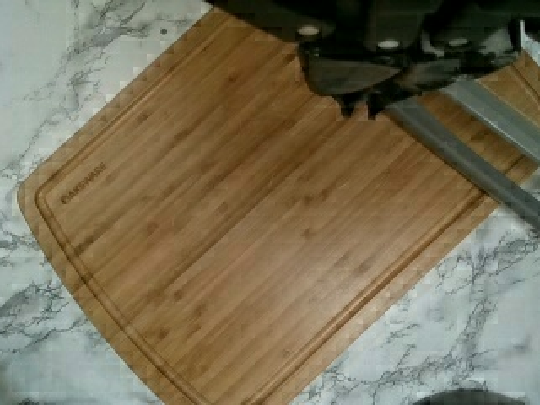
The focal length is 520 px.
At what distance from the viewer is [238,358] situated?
432mm

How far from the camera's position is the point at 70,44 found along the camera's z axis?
496 millimetres

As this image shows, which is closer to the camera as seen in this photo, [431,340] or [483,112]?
[483,112]

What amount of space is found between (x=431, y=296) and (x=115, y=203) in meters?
0.283

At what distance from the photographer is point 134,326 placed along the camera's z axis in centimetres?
44.2

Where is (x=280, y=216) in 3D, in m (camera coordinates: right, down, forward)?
(0.009, 0.012, 0.442)

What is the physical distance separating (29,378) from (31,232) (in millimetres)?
127

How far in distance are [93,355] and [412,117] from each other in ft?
1.099

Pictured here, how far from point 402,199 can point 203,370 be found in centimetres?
21.7

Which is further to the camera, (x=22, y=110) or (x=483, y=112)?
(x=22, y=110)

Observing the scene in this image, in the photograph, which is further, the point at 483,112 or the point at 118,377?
the point at 118,377

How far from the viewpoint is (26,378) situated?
0.453m

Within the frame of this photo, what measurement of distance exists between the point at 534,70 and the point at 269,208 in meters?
0.249

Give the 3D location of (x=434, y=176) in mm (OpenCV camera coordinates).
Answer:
(137, -22, 433)

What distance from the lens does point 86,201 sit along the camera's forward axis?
1.514 feet

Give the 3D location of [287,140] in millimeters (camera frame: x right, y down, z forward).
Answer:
(15, -53, 450)

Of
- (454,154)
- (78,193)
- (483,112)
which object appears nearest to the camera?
(483,112)

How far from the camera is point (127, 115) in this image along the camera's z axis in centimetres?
47.0

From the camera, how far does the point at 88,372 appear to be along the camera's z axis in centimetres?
44.8

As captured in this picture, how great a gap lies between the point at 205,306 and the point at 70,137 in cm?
19.8

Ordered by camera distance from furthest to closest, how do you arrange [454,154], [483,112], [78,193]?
1. [78,193]
2. [454,154]
3. [483,112]

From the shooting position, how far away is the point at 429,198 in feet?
1.416

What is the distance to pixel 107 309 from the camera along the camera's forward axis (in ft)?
1.465
